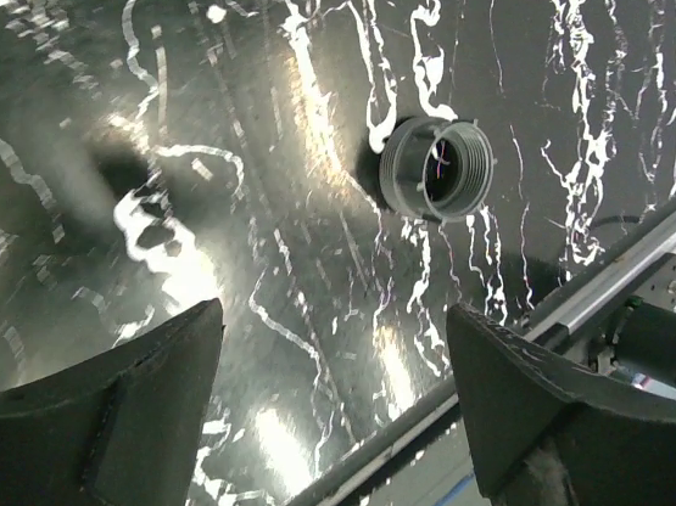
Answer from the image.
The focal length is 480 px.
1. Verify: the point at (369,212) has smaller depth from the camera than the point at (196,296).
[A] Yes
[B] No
B
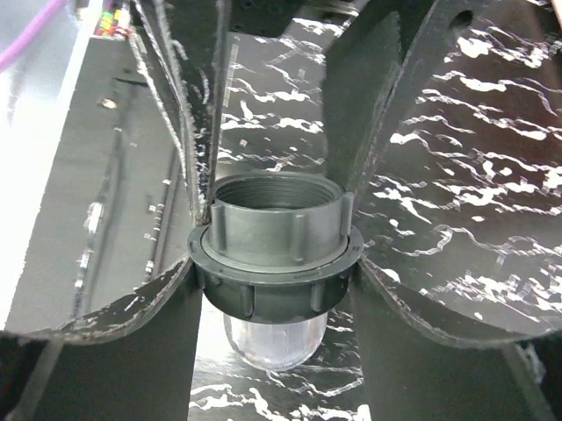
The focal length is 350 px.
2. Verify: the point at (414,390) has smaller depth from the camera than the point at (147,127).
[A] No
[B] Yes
B
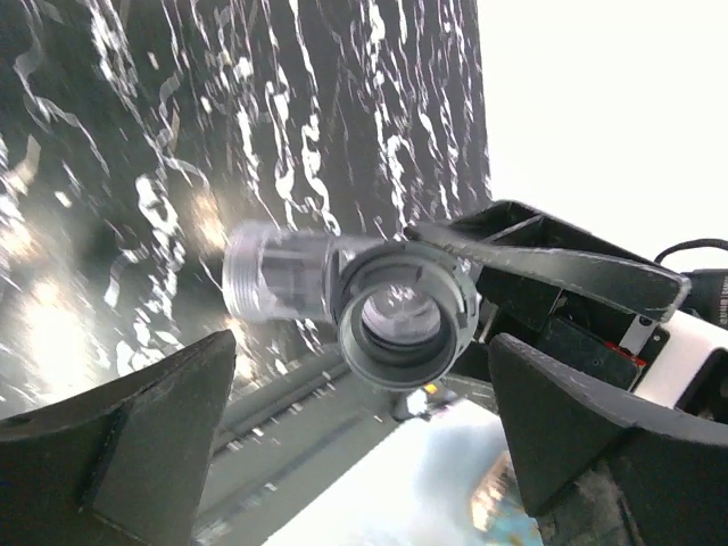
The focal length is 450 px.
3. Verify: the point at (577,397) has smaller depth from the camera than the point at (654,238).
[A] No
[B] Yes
B
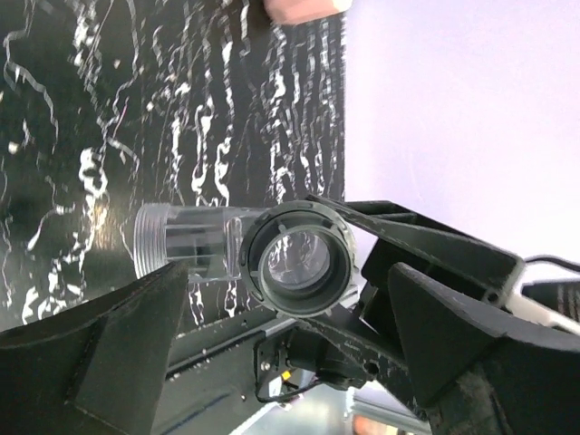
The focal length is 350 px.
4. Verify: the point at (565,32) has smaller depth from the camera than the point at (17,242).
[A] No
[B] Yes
A
